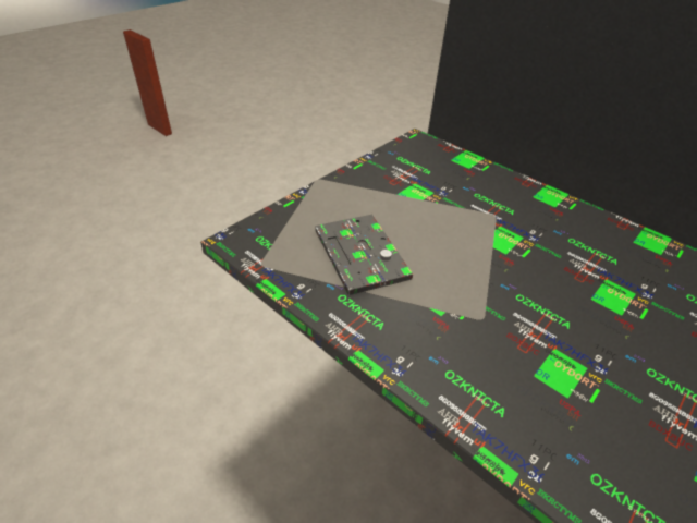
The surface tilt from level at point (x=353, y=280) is 0 degrees.
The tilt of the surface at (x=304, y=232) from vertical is 90 degrees.
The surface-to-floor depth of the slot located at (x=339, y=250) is 0.4 centimetres.
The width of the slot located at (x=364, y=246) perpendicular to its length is 1.5 centimetres.
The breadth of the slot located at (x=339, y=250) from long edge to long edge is 1.5 centimetres.
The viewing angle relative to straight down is 47 degrees.
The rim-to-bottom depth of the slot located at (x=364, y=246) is 0.3 centimetres.
